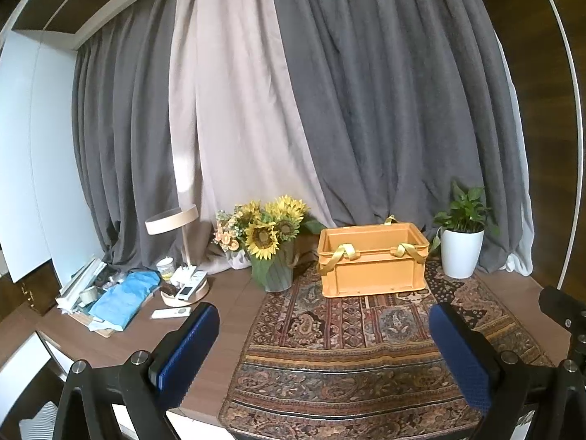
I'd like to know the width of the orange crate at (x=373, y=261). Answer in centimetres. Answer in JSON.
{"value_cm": 29.1}
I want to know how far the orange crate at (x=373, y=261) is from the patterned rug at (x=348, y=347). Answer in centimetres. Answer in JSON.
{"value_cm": 23.4}
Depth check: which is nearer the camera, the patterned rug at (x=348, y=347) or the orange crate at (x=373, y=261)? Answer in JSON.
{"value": "patterned rug"}
